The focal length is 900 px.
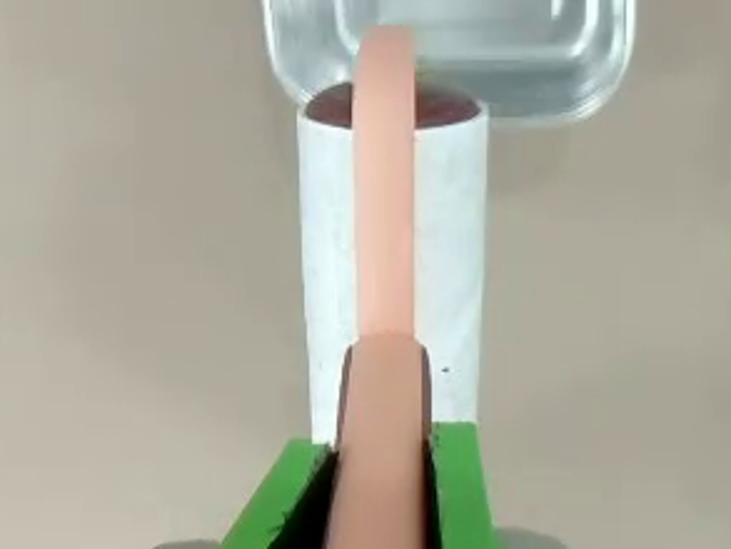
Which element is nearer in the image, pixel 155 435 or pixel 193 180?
pixel 193 180

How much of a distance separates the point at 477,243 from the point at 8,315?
35.2cm

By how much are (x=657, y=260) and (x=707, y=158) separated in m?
0.050

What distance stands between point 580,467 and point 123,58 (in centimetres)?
28.7

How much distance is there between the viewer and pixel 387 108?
168mm

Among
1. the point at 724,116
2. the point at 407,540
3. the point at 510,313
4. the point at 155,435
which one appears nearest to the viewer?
the point at 407,540

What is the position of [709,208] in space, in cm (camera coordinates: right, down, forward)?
(14.2, -2.7, 35.7)

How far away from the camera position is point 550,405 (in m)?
0.413

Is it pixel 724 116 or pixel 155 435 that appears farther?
pixel 155 435

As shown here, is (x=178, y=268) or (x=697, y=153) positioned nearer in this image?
(x=697, y=153)

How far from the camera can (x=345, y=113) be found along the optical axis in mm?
190

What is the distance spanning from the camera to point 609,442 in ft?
1.359

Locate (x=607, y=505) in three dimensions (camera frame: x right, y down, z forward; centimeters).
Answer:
(11.9, 11.5, 42.9)

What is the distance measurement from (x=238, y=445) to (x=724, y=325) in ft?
0.821

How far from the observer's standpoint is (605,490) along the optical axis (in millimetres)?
426

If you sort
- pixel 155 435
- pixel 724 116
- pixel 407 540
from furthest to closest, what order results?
pixel 155 435 > pixel 724 116 > pixel 407 540

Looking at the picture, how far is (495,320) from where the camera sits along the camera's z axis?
402 millimetres

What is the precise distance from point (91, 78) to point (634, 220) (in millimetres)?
252

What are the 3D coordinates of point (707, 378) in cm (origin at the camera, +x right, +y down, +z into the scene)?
(15.4, 4.7, 38.8)

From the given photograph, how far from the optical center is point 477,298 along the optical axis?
0.201 metres

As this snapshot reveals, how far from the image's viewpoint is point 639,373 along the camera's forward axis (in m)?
0.396

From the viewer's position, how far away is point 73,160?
1.380 ft
